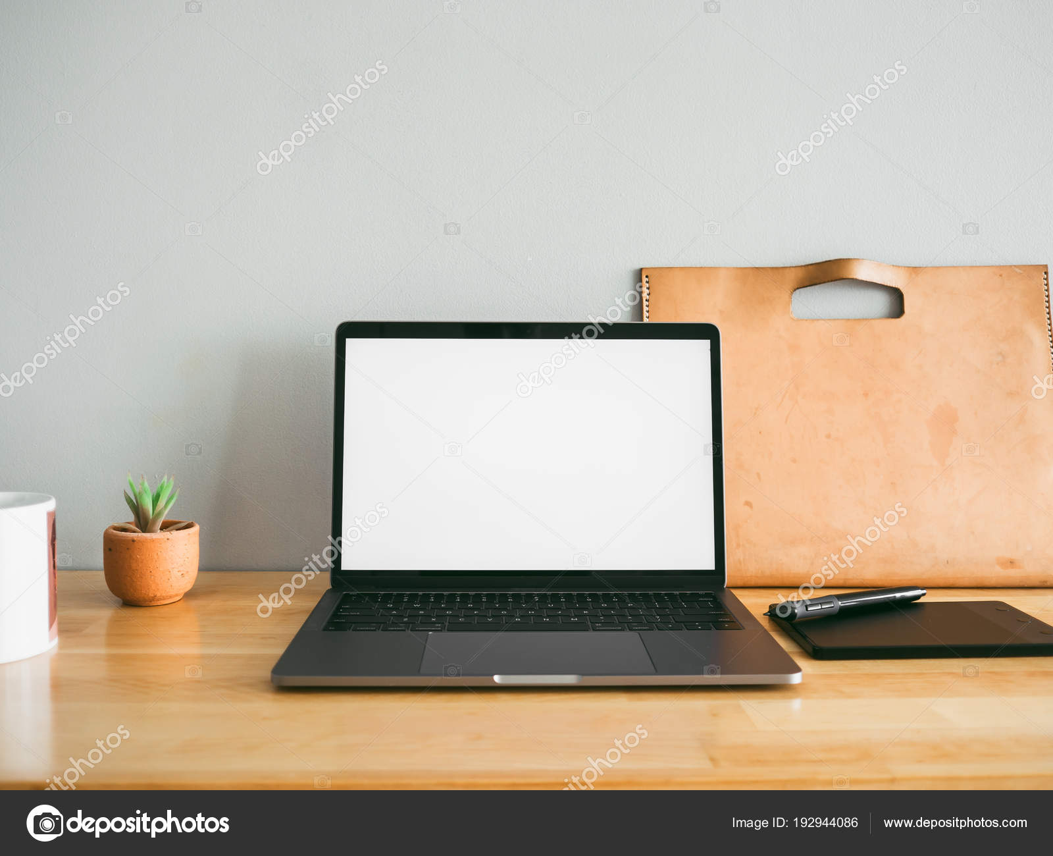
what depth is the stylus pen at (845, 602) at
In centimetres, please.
66.3 cm
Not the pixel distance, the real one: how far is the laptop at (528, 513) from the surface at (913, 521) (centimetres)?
32.5 cm
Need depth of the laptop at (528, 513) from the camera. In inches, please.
27.8 in
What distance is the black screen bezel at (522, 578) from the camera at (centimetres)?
69.7 cm
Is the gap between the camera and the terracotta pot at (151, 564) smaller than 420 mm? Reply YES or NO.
NO
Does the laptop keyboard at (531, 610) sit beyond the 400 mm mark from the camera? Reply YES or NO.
YES
